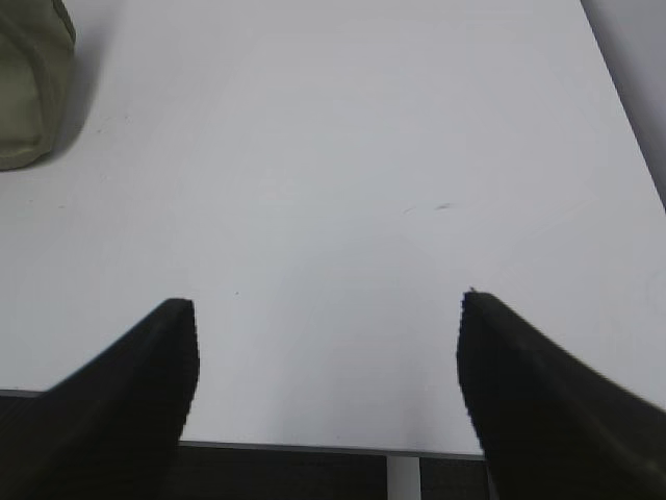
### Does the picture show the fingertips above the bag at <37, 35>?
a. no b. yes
a. no

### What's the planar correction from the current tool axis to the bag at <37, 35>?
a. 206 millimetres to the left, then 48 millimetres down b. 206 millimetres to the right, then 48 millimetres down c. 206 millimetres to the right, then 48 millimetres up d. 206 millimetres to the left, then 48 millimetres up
d. 206 millimetres to the left, then 48 millimetres up

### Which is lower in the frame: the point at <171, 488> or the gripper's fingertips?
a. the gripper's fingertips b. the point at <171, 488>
b. the point at <171, 488>

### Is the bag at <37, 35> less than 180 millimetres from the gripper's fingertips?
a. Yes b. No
b. No

